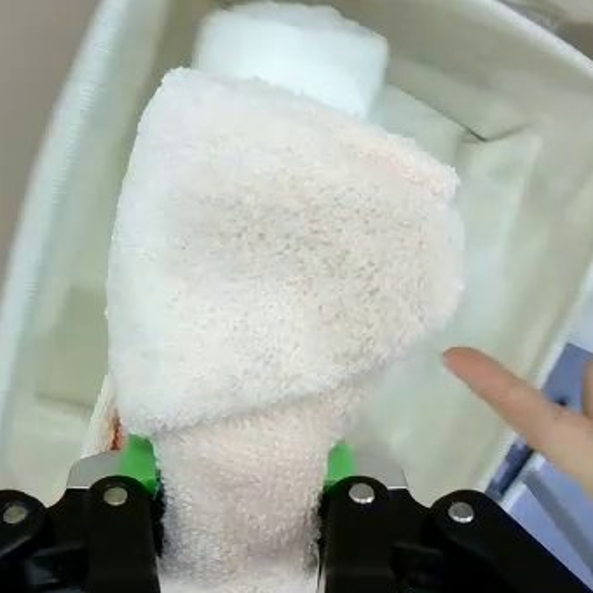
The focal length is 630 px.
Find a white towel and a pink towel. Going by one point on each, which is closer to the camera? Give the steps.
White towel: pixel (292, 56), depth ≈ 22.4 cm
Pink towel: pixel (283, 269), depth ≈ 11.4 cm
Depths: 11.4 < 22.4
Closer: pink towel
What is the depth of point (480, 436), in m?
0.298
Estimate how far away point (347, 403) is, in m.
0.118
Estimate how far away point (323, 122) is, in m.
0.116
